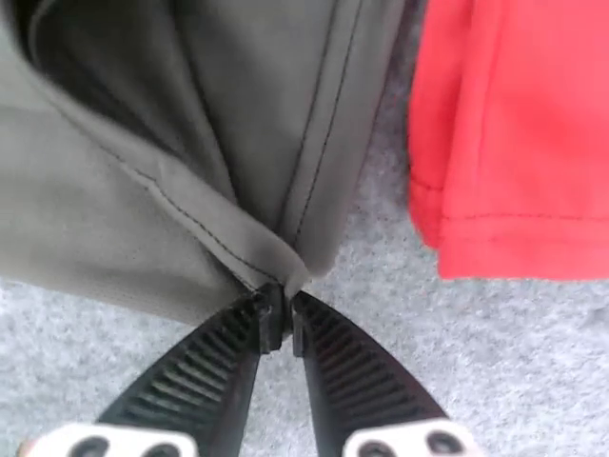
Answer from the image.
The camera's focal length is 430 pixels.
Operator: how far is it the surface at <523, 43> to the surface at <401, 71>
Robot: Approximately 3.4 centimeters.
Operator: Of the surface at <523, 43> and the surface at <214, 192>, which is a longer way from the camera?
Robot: It would be the surface at <214, 192>.
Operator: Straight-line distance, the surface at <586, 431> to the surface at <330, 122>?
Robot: 16.6 centimeters
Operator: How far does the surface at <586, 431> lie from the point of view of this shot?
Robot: Roughly 17.6 centimeters from the viewpoint.
